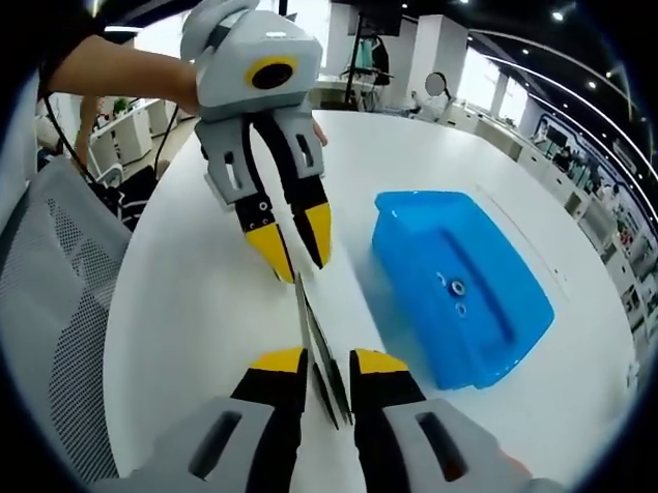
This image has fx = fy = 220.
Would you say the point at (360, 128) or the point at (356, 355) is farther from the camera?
The point at (360, 128)

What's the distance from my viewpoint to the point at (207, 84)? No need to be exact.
Approximately 3 in

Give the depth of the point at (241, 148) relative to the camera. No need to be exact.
Approximately 5 in

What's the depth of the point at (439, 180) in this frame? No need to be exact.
Approximately 13 in

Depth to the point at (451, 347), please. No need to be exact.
Approximately 4 in

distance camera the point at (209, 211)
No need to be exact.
Approximately 9 in

